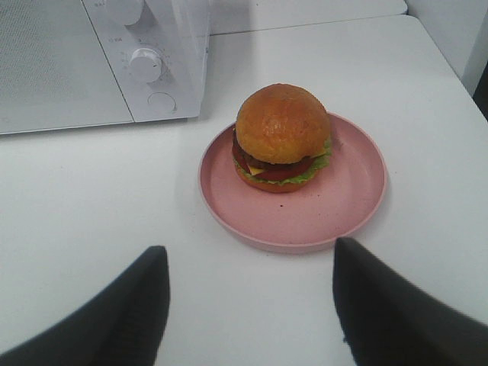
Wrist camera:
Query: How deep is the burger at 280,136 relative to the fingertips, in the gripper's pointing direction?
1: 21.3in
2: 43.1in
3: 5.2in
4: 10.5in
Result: 4
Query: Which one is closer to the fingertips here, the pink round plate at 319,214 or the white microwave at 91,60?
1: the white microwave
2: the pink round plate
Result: 2
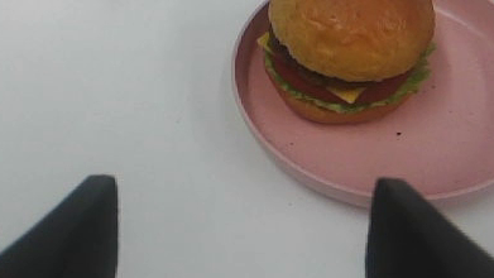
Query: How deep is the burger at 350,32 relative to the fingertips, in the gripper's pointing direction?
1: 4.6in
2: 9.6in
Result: 2
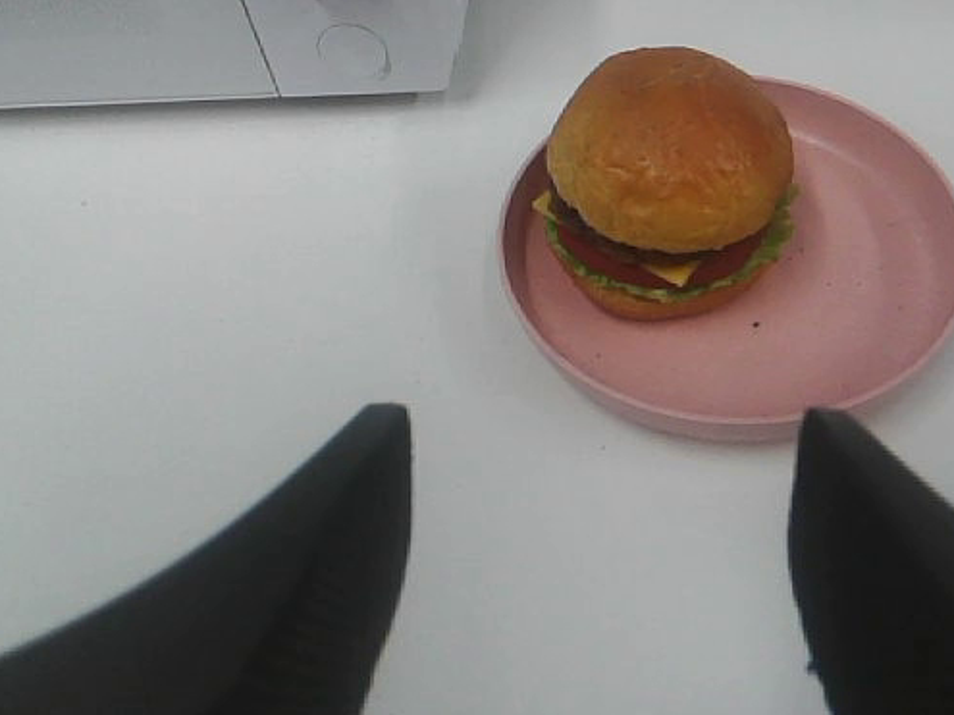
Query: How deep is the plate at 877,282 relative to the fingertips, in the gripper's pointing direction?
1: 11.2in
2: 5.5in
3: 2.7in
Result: 1
